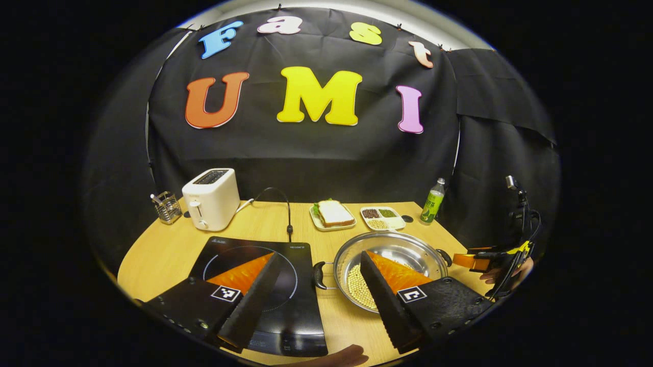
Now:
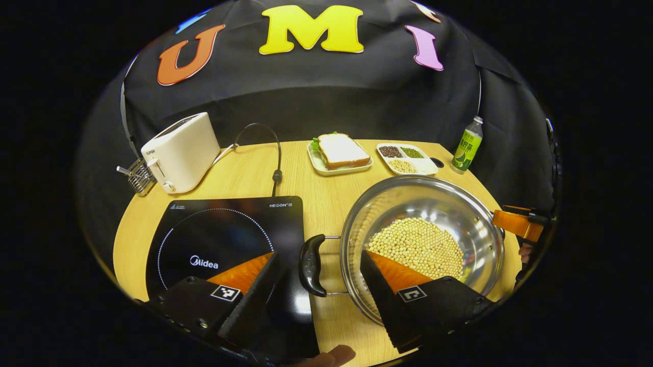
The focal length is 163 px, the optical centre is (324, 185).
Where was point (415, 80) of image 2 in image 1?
[397, 147]
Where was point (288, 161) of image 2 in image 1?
[296, 218]
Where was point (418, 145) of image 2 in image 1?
[394, 205]
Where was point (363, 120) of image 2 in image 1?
[353, 186]
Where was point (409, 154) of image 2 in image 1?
[385, 214]
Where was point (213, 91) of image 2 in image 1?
[237, 148]
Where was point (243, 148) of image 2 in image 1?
[259, 203]
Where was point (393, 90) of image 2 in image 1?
[377, 161]
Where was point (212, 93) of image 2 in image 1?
[236, 150]
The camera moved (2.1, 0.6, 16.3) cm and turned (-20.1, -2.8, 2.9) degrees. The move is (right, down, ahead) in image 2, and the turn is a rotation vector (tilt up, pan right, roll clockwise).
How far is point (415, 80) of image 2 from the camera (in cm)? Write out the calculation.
In image 1: (397, 147)
Lens distortion: too large to triangulate
Estimated depth ≈ 39.7 cm
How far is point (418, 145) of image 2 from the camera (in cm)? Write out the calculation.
In image 1: (394, 205)
Lens distortion: too large to triangulate
Estimated depth ≈ 46.1 cm
